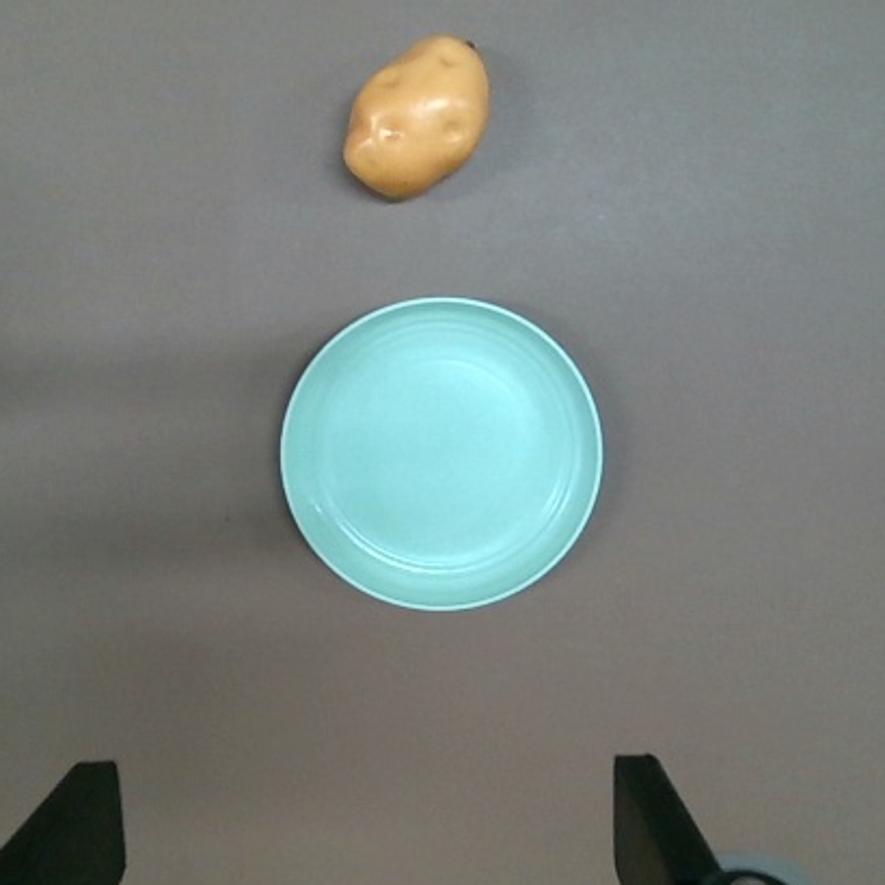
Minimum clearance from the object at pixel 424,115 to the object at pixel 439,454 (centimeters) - 6 centimetres
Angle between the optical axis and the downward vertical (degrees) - 12 deg
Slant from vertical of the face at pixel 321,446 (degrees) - 79 deg
